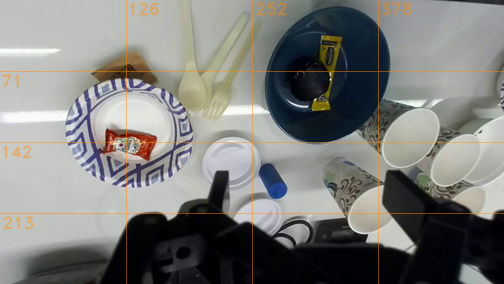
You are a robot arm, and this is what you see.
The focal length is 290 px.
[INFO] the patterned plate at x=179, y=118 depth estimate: 38 centimeters
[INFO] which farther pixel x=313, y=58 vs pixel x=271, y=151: pixel x=271, y=151
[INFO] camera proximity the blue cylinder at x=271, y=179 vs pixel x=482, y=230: pixel x=482, y=230
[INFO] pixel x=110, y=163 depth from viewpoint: 39 centimeters
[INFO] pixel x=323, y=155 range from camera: 50 centimeters
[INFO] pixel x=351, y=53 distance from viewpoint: 42 centimeters
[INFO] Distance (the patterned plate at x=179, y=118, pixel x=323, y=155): 25 centimeters
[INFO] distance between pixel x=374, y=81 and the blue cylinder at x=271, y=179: 20 centimeters
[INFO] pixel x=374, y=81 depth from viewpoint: 41 centimeters
